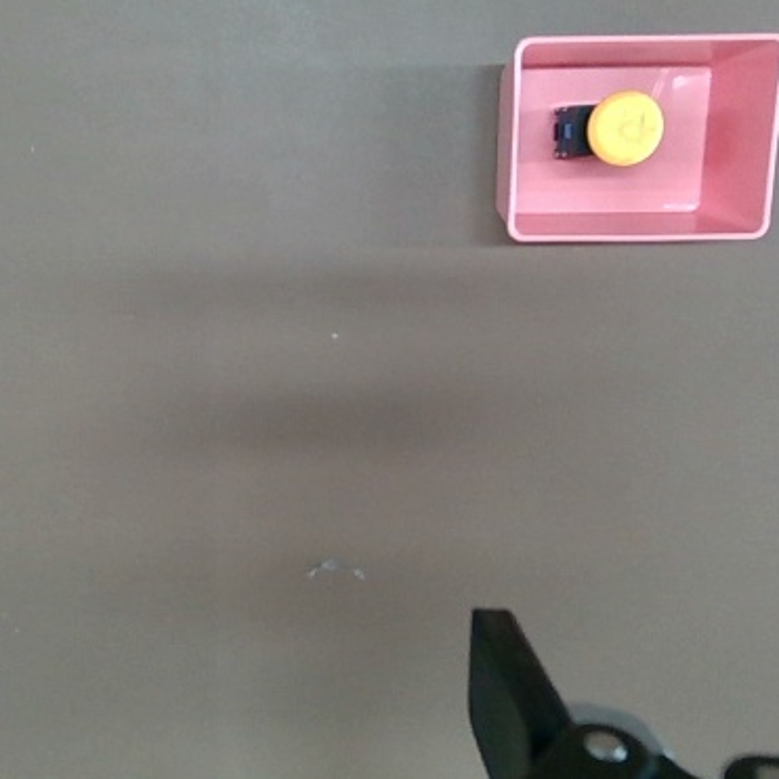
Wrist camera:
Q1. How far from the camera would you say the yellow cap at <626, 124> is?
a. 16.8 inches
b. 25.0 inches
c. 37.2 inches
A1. a

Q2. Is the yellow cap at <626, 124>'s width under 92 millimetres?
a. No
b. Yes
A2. b

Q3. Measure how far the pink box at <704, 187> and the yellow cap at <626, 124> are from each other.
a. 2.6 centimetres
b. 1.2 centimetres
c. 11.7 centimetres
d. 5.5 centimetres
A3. c

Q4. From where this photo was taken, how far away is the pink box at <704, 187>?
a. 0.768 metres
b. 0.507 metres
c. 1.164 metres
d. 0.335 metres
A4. b

